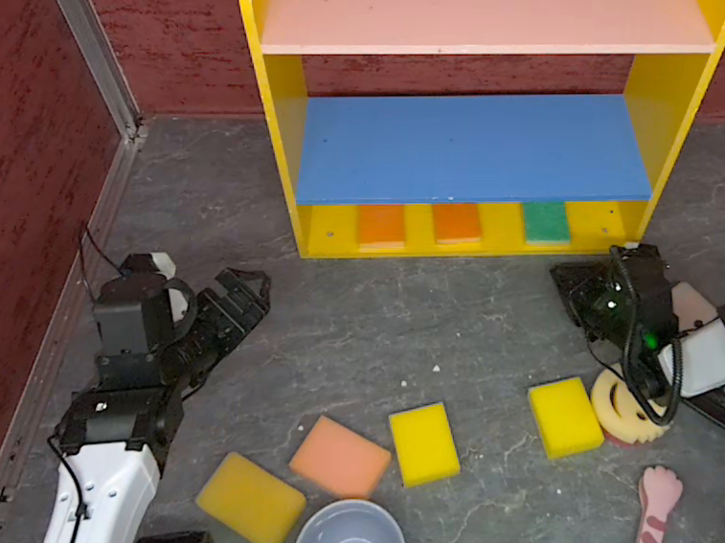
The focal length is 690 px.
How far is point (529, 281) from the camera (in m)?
1.04
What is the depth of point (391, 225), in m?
1.07
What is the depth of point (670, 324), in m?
0.81
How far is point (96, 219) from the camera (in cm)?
115.3
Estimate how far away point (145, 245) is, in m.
1.06
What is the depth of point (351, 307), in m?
1.00
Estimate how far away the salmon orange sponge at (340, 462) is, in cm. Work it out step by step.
Real size ≈ 11.0 cm
Opposite edges: (300, 439), (379, 484)
Apparent size = √((379 − 300)² + (484 − 439)²) = 91 px
Distance = focal length × real size / apparent size = 690 × 11.0 / 91 = 83.4 cm
